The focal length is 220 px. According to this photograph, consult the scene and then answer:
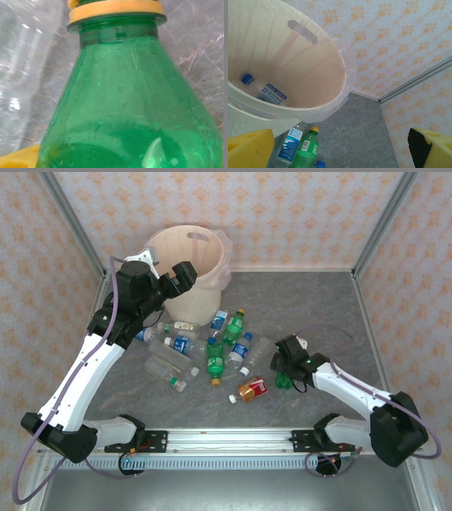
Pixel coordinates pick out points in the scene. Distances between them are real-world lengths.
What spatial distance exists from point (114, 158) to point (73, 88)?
2.6 centimetres

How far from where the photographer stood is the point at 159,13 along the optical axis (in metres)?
0.070

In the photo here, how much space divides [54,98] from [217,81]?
0.113 m

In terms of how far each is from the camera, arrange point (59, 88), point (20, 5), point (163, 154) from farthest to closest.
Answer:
point (59, 88) → point (20, 5) → point (163, 154)

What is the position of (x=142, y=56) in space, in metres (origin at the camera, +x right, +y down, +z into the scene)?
(0.009, -0.008, 0.065)

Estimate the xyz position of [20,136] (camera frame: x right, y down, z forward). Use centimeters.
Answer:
(-6.8, 3.9, 17.2)

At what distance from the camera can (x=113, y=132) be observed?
0.055 meters

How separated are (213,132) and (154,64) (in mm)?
27

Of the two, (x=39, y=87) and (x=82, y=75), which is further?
(x=39, y=87)

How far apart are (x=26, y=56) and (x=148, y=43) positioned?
0.095 metres

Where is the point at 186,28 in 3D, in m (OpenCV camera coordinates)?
(0.048, -0.036, 0.133)

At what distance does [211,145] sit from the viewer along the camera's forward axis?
0.193 feet

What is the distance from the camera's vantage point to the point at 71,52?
0.519 ft

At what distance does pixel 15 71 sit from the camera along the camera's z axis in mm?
141

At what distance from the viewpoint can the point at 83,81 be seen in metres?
0.066

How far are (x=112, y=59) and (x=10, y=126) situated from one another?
139 millimetres

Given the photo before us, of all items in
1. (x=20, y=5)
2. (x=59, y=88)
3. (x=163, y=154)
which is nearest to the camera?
(x=163, y=154)

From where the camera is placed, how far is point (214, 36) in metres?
0.128

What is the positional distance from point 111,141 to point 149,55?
0.028 meters

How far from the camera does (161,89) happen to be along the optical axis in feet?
0.201

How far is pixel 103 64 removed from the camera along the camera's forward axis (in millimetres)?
65

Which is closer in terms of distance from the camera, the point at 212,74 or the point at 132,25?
the point at 132,25
